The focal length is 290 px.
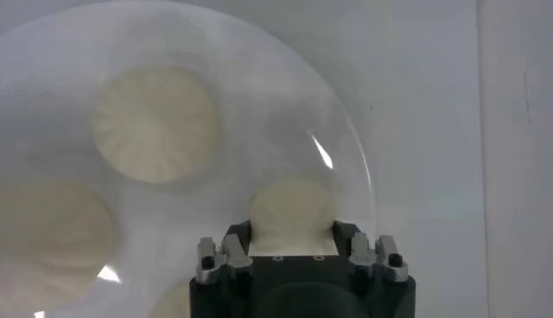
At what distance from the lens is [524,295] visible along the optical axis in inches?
12.77

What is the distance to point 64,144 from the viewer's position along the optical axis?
186mm

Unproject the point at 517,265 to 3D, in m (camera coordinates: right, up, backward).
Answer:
(0.271, -0.115, -0.320)

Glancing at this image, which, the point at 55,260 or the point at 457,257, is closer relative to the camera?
the point at 55,260

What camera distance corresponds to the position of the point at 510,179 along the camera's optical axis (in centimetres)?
31.4

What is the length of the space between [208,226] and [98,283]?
82 mm

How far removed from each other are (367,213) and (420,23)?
0.642ft

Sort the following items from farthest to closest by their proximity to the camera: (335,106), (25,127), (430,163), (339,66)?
1. (430,163)
2. (339,66)
3. (335,106)
4. (25,127)

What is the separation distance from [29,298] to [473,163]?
39.9 cm

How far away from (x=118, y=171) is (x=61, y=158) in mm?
35

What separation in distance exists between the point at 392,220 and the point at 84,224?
0.838 ft

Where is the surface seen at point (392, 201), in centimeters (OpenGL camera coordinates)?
(11.0, -3.6, -27.4)

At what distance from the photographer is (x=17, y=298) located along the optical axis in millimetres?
176

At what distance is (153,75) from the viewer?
0.199 metres

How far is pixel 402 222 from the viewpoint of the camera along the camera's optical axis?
278mm

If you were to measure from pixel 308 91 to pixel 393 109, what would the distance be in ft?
0.325

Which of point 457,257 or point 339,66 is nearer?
point 339,66

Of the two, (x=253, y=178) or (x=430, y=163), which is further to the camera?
(x=430, y=163)

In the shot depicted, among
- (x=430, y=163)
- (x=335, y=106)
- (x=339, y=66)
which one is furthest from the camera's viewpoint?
(x=430, y=163)

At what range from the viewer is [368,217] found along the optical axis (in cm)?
25.5

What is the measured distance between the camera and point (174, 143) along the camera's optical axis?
0.208 metres

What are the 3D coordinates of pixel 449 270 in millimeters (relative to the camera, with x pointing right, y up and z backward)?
(180, -112, -298)

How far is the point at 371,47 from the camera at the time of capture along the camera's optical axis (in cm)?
26.5
